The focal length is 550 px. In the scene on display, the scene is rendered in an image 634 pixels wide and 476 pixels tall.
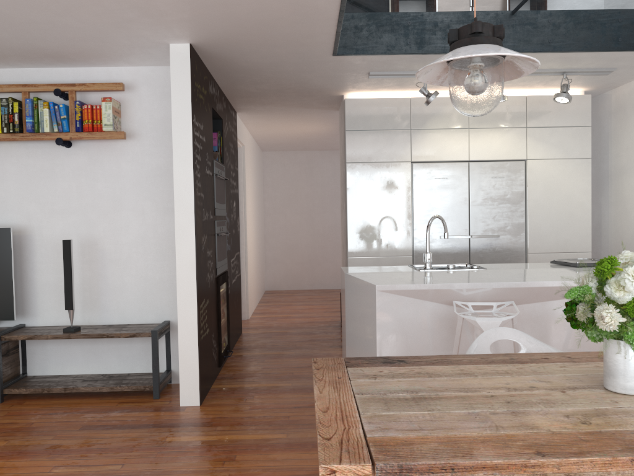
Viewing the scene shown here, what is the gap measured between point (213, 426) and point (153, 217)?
1727 mm

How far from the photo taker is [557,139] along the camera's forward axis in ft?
17.5

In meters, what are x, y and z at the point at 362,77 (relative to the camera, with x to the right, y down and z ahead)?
(0.39, -1.39, 4.75)

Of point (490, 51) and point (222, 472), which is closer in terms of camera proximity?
point (490, 51)

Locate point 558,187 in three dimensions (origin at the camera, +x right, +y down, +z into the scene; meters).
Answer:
(2.36, -0.49, 5.36)

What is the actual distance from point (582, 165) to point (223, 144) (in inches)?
137

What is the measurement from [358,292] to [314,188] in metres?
6.35

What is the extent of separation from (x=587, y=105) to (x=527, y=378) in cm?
432

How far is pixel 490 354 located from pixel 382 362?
0.45 metres

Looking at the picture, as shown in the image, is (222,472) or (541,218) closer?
(222,472)

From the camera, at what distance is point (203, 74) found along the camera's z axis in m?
4.20

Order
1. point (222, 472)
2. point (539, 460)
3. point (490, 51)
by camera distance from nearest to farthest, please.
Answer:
point (539, 460), point (490, 51), point (222, 472)

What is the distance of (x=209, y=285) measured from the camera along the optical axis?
4.28m

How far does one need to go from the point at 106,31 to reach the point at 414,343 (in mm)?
2788

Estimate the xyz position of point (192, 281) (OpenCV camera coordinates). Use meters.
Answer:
(-0.87, 0.30, 3.82)

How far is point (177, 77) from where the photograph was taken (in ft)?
12.3

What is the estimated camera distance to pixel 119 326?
4277 mm

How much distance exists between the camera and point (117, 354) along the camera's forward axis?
437 centimetres

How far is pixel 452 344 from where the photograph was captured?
11.6ft

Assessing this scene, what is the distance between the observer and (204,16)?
10.7ft

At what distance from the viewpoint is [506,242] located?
538cm

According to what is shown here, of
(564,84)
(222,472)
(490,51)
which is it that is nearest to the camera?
(490,51)

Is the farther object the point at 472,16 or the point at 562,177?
the point at 562,177
